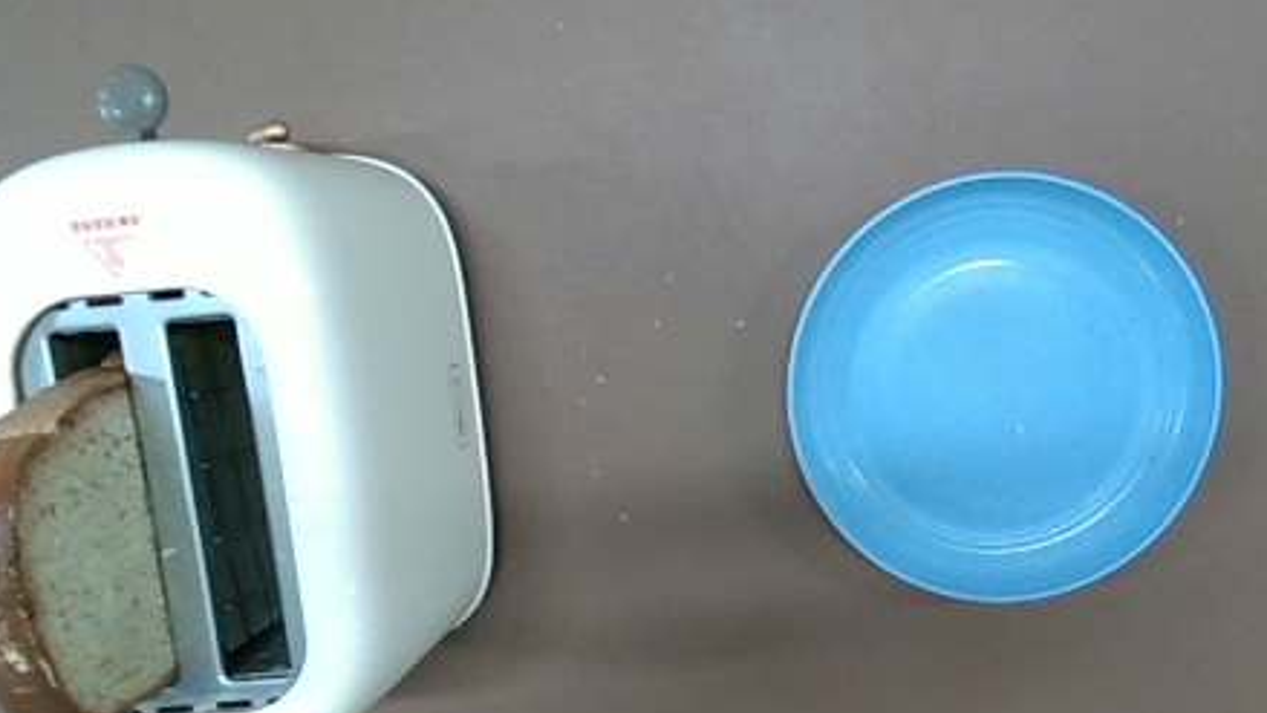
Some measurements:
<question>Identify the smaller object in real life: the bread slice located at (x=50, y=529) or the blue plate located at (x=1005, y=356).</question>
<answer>bread slice</answer>
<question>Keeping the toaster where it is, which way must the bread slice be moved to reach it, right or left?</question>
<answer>right</answer>
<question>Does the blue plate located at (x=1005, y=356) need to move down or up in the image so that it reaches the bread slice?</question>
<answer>down</answer>
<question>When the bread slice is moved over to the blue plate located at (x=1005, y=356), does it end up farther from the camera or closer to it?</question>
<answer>farther</answer>
